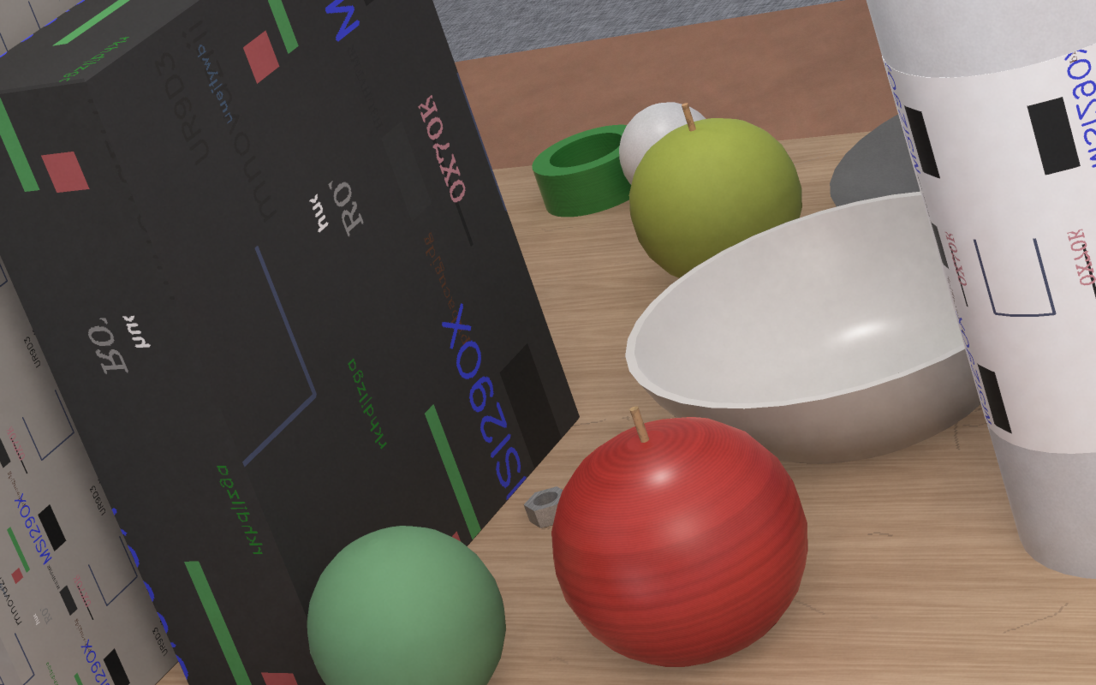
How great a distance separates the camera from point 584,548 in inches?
28.50

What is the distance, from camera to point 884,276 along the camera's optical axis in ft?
2.933

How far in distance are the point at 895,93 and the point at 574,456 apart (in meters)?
0.239

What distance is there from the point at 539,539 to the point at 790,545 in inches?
5.50

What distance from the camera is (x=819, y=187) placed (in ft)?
3.406

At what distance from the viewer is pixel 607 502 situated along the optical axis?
28.41 inches

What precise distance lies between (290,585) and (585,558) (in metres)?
0.105

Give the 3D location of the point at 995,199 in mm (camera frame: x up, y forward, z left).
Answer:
(36, 679, -114)

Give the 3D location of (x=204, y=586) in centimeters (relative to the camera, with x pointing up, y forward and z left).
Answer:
(-7.3, 80.2, 10.3)

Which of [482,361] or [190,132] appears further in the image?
[482,361]

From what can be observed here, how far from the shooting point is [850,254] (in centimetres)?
89.9

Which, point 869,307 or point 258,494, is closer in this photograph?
point 258,494

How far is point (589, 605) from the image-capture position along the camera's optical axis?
0.728 m

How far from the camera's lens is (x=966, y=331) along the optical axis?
28.26 inches

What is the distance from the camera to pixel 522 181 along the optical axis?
3.774ft

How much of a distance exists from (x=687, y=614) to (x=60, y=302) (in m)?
0.204

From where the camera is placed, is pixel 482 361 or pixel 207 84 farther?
pixel 482 361
